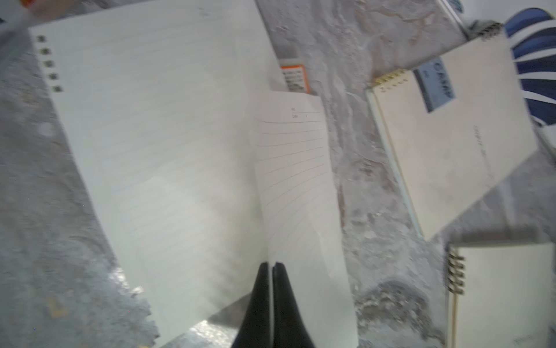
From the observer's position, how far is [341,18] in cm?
22.5

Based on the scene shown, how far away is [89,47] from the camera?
0.154m

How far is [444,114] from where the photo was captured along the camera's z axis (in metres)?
0.263

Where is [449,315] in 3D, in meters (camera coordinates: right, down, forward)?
(0.228, 0.184, 0.252)

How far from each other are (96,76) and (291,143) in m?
0.170

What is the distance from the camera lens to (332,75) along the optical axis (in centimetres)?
21.6

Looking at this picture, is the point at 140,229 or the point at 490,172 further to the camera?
the point at 490,172

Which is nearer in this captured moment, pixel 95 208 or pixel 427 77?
pixel 95 208

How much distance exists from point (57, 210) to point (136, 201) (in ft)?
0.183

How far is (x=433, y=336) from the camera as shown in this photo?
244 mm

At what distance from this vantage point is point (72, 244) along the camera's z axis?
0.153 meters

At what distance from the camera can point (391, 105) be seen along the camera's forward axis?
0.237 m

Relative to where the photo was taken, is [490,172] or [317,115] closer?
[317,115]

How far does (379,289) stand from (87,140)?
319 mm

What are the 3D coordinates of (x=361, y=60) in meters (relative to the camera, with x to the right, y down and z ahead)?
(0.102, -0.115, 0.229)

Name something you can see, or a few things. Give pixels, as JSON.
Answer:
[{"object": "lined page", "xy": [294, 180]}]

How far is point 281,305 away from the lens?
67mm

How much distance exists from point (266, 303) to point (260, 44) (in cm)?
20.0
